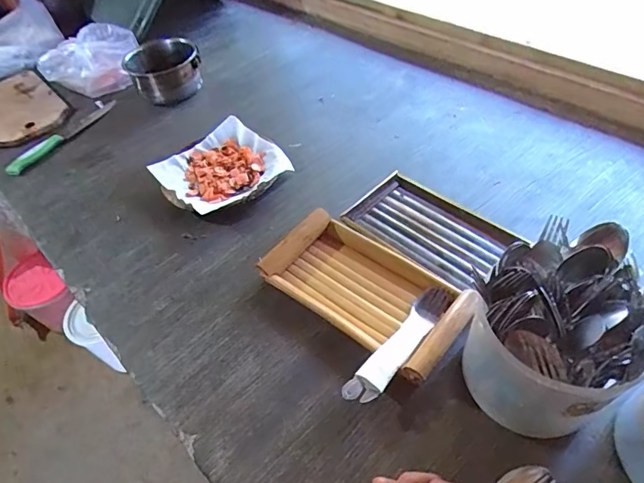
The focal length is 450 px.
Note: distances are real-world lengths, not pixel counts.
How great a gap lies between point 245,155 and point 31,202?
364 millimetres

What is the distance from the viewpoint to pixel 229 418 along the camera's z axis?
18.97 inches

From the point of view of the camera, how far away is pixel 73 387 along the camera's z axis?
1.58 meters

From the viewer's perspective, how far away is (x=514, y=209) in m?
0.64

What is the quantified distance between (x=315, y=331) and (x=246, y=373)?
0.10 metres

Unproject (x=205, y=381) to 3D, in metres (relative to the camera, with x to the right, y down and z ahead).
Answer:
(-0.134, 0.162, 0.516)

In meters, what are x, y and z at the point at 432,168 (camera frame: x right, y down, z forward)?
(0.178, -0.117, 0.714)

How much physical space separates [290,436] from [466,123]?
0.59 meters

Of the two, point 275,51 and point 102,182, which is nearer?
point 102,182

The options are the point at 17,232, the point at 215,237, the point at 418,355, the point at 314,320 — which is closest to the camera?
the point at 418,355

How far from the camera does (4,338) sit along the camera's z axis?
69.13 inches

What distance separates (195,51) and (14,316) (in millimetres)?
1315

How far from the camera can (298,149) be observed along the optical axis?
2.553 feet

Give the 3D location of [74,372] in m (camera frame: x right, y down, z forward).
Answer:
(-0.882, 0.469, 1.592)

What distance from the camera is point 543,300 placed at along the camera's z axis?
1.159ft

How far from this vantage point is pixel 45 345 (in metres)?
1.74

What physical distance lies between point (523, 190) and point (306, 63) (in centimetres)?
53.6

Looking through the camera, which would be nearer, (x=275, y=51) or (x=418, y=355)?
(x=418, y=355)

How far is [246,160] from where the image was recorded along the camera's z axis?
0.74 m

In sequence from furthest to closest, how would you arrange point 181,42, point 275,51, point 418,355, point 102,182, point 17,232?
1. point 17,232
2. point 275,51
3. point 181,42
4. point 102,182
5. point 418,355

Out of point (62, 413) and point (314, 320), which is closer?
point (314, 320)

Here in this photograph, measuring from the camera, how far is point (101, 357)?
1.51 m

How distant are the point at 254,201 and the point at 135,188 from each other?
0.22m
